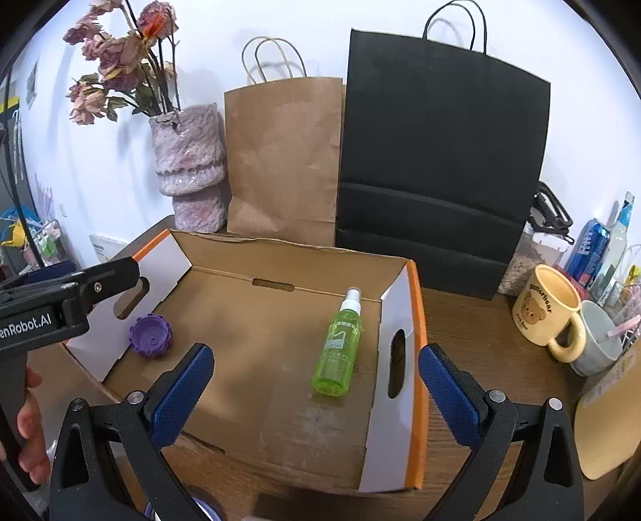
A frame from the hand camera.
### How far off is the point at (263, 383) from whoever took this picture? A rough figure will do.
Roughly 0.21 metres.

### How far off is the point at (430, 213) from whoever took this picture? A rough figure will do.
Roughly 0.27 metres.

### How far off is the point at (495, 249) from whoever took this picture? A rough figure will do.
Roughly 0.26 metres.

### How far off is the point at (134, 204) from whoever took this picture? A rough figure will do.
Roughly 0.58 metres.

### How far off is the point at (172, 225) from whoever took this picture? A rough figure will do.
Roughly 0.47 metres.

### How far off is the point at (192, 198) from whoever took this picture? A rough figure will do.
Roughly 0.38 metres.

